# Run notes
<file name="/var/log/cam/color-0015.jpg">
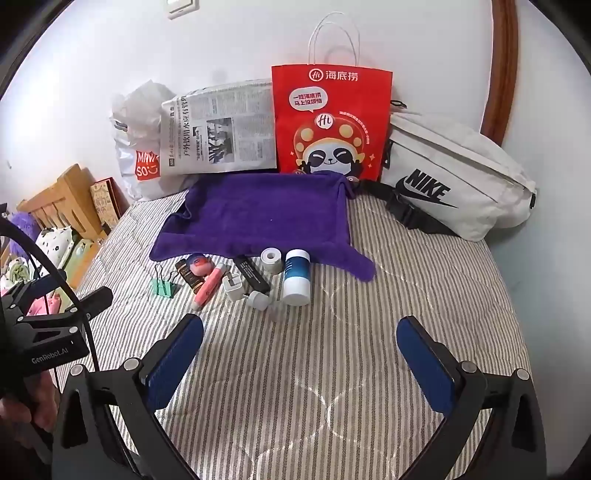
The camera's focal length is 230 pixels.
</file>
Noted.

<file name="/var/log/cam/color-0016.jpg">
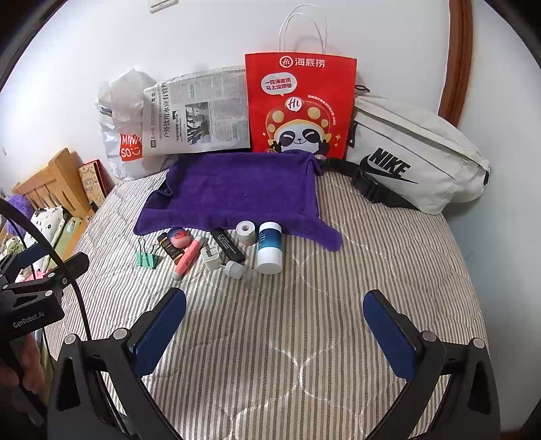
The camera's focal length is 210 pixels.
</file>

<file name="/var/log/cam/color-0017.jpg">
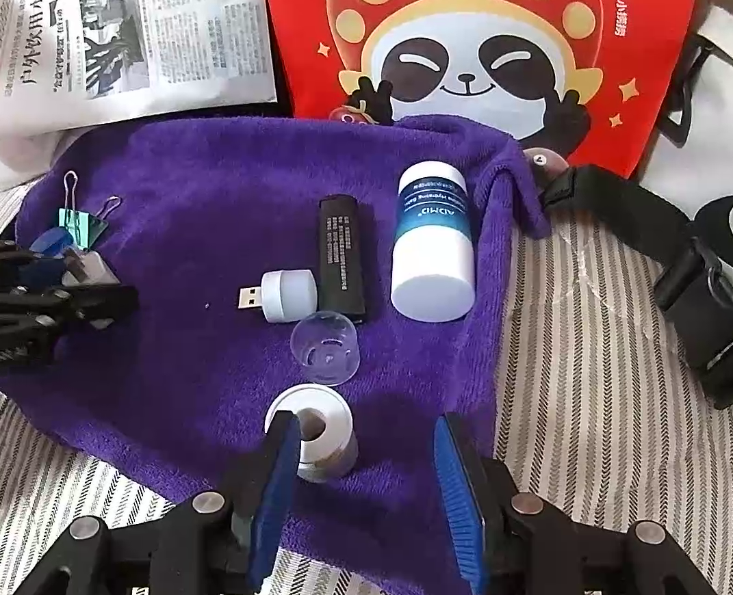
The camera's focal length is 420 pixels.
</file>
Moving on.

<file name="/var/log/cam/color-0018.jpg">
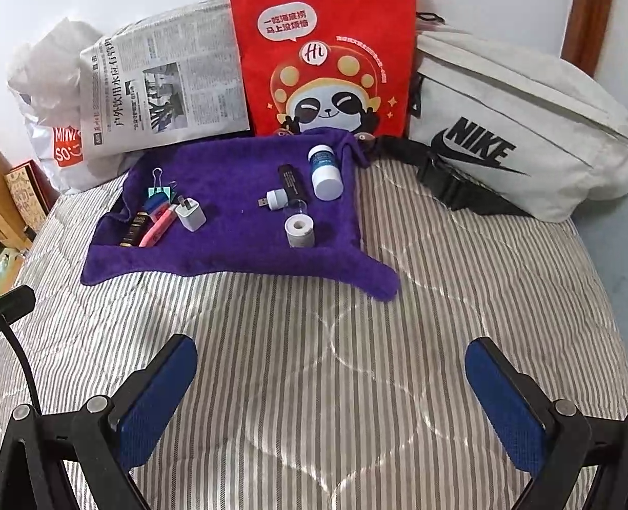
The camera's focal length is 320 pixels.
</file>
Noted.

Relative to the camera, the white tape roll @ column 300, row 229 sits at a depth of 324 millimeters.
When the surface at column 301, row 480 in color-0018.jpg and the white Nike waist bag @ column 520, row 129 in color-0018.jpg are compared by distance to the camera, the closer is the surface at column 301, row 480 in color-0018.jpg.
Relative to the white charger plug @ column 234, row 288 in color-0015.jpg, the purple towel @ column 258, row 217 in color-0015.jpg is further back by 132 millimeters.
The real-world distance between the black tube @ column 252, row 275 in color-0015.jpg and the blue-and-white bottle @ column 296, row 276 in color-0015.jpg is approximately 72 millimeters.
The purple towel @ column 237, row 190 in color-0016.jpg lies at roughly 431 millimeters from the camera.
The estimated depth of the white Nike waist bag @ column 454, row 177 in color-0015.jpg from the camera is 332 millimeters.
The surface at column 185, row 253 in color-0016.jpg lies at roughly 317 millimeters from the camera.
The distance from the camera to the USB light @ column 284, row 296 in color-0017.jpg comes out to 179 millimeters.
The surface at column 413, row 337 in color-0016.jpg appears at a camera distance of 60 millimeters.
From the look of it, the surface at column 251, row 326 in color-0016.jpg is 253 millimeters from the camera.
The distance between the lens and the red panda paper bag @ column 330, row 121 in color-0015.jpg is 398 millimeters.
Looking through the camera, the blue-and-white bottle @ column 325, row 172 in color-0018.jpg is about 369 millimeters away.
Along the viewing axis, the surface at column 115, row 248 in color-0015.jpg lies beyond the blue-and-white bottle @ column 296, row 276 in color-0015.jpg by 103 millimeters.
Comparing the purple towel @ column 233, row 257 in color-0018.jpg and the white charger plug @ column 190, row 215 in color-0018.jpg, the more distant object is the white charger plug.
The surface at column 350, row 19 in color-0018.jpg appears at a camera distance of 306 millimeters.
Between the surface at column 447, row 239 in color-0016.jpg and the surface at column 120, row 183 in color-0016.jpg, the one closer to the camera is the surface at column 447, row 239 in color-0016.jpg.
